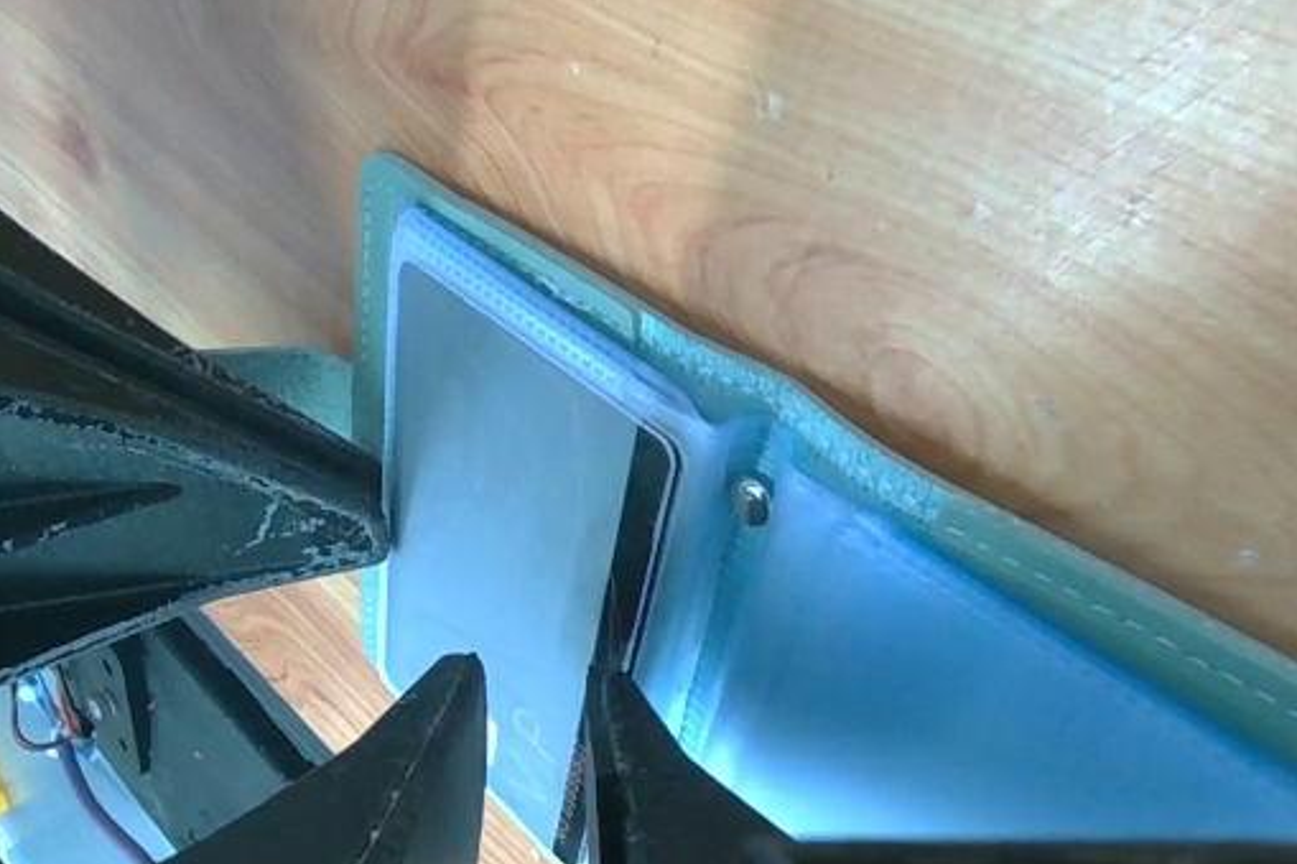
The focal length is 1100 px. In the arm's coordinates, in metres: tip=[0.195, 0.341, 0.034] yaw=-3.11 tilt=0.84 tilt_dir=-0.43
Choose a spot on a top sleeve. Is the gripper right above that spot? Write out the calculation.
Top sleeve: pixel (513, 495)
Where the gripper would land: (634, 623)
Gap right in the image ≈ -0.014 m
Gap up in the image ≈ 0.019 m
Image right, in the arm's axes = (cos(yaw), sin(yaw)) = (cos(-3.11), sin(-3.11)) = (-1.000, -0.032)
Image up, in the arm's axes = (-sin(yaw), cos(yaw)) = (0.032, -1.000)
Move = gap right · image right + gap up · image up = -0.014 · (-1.000, -0.032) + 0.019 · (0.032, -1.000) = (0.015, -0.019) m
New position = tip + move = (0.195, 0.341) + (0.015, -0.019) = (0.210, 0.322) m
Length of the move = √(0.015² + (-0.019)²) = 0.024 m
Lined up (within 0.02 m)? 0.024 ≥ 0.02, so no
